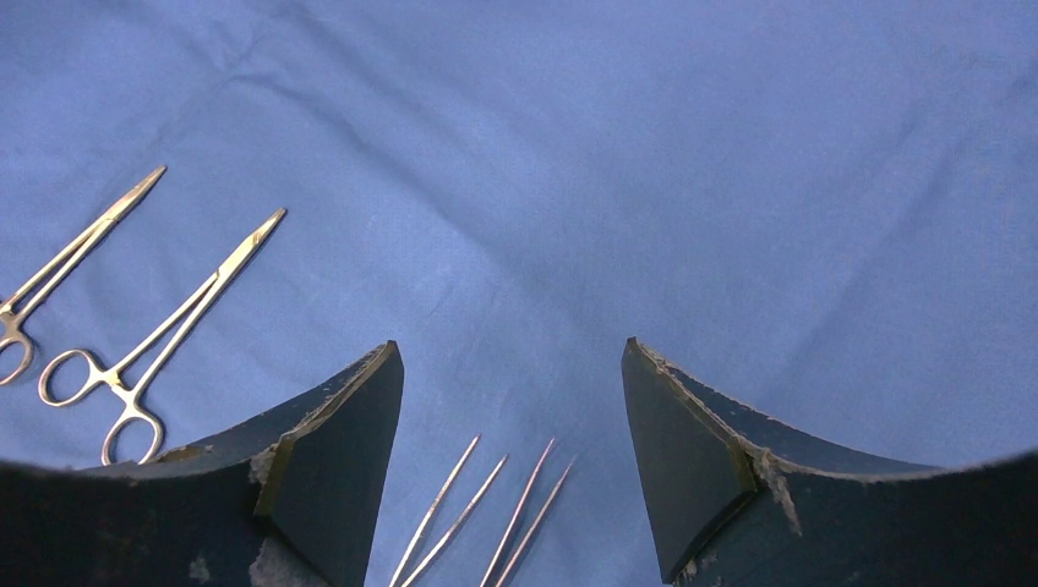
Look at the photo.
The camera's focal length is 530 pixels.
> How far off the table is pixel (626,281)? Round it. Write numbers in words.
Zero centimetres.
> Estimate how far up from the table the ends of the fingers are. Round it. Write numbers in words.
Nine centimetres.
